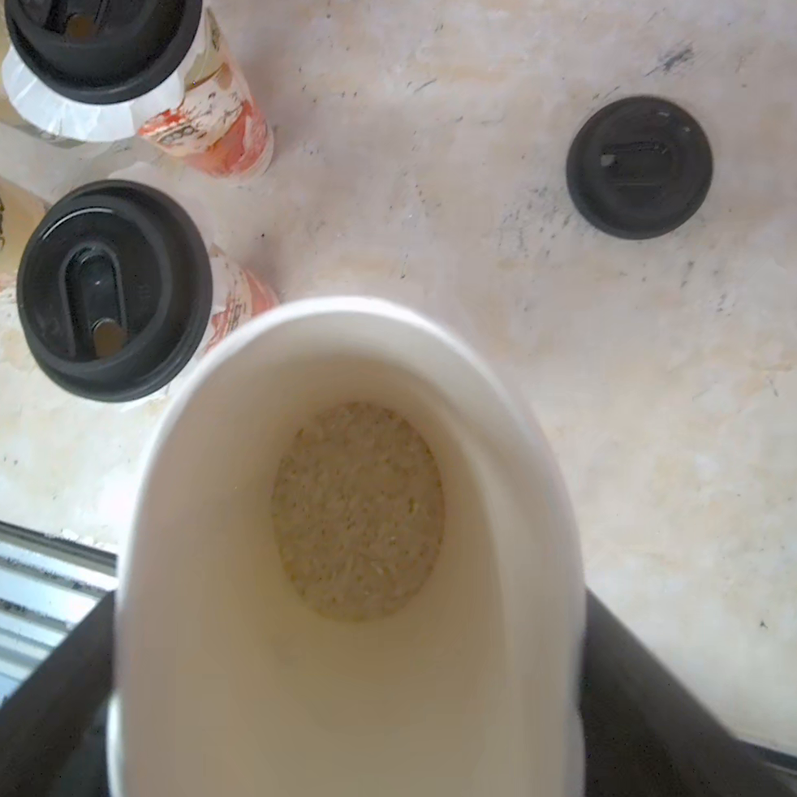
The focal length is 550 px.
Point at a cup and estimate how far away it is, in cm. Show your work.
Pixel: (118, 67)
Edge pixels: (12, 100), (212, 13)
Size in the image = √((212 - 12)² + (100 - 13)²) = 218 px
Real size ≈ 10.2 cm
Distance = focal length · real size / size in the image = 550 · 10.2 / 218 = 25.7 cm
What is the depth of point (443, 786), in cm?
9.7
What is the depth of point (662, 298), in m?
0.367
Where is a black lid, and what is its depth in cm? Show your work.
Pixel: (113, 273)
Edge pixels: (114, 181), (114, 401)
Size in the image = 401 - 181 = 220 px
Real size ≈ 8.8 cm
Distance = focal length · real size / size in the image = 550 · 8.8 / 220 = 22.0 cm
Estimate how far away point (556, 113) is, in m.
0.386
